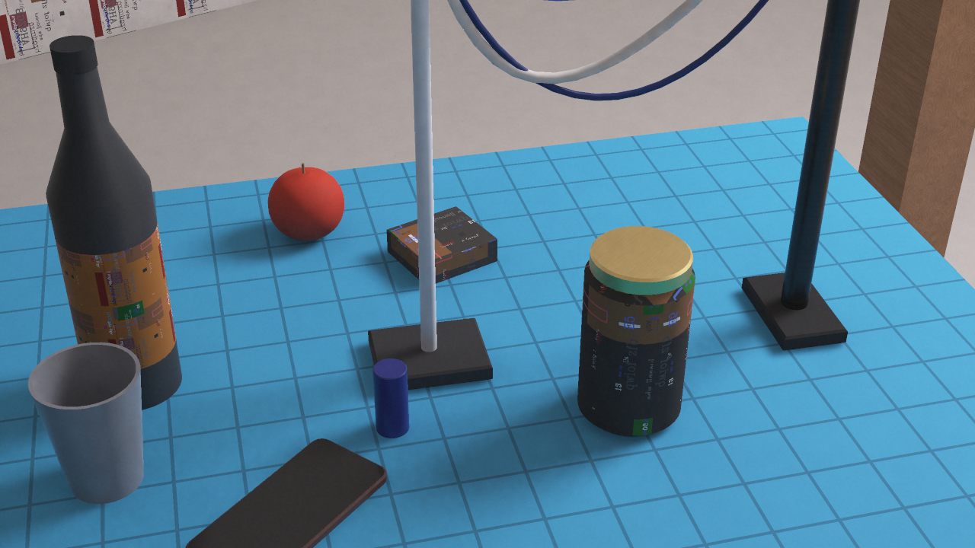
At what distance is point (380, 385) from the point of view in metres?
0.99

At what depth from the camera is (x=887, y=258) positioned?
1.23m

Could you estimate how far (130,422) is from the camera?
0.93 m

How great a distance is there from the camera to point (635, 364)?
97.0 centimetres

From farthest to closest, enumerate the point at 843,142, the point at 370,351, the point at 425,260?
the point at 843,142
the point at 370,351
the point at 425,260

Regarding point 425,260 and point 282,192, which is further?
point 282,192

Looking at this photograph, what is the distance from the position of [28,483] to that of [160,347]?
0.14 metres

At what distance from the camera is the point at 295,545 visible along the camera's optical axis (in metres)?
0.91

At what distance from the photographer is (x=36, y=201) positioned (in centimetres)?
316.5

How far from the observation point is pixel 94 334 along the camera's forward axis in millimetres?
1000

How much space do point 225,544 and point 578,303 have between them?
406 mm

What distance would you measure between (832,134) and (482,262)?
0.35 m

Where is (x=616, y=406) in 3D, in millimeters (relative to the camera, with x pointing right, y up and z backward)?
(99, -102, -997)

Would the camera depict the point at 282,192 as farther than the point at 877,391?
Yes

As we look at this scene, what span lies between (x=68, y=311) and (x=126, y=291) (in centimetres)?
20.3

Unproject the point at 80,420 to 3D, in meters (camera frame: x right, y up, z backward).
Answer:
(-0.281, -0.101, -0.895)

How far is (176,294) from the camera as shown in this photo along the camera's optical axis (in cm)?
117.9

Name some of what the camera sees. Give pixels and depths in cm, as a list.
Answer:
- bottle (108, 229): 94.8 cm
- box (452, 244): 120.1 cm
